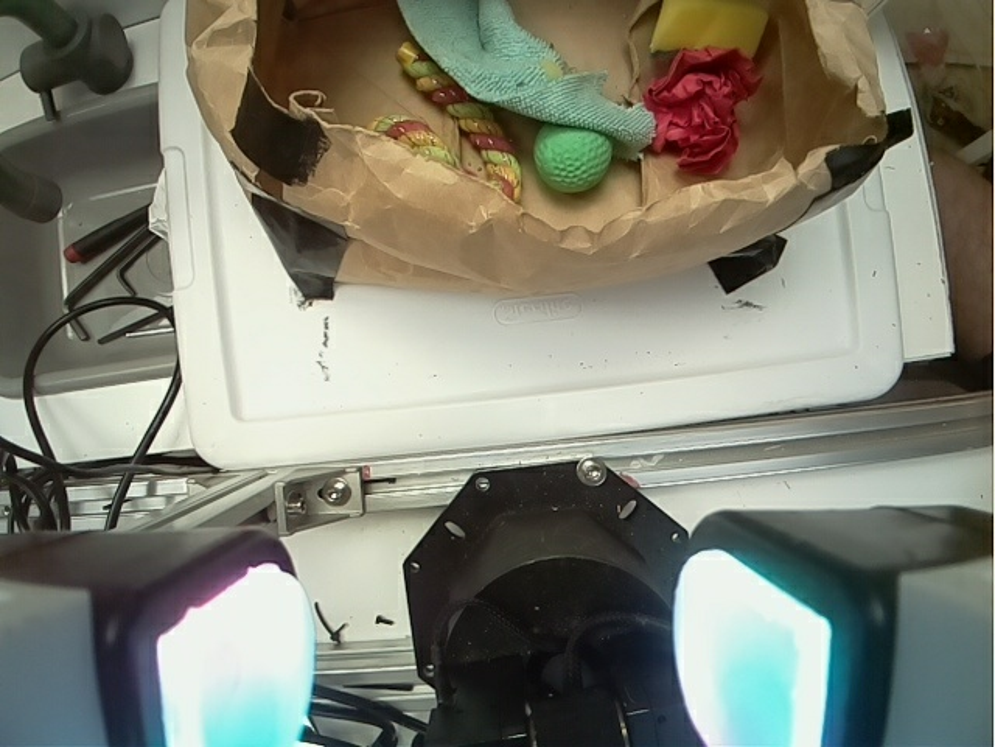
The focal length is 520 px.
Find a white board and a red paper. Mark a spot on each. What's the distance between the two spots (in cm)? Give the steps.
White board: at (544, 364), depth ≈ 29.9 cm
Red paper: at (697, 105), depth ≈ 24.8 cm
Difference in the image plane ≈ 14.7 cm
Depth difference = 29.9 - 24.8 = 5.1 cm
Straight-line distance = sqrt(difference in the image plane^2 + depth difference^2) = sqrt(14.7^2 + 5.1^2) = 15.6 cm
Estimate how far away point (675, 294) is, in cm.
29.1
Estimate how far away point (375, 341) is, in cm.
30.6
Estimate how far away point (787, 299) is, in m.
0.286
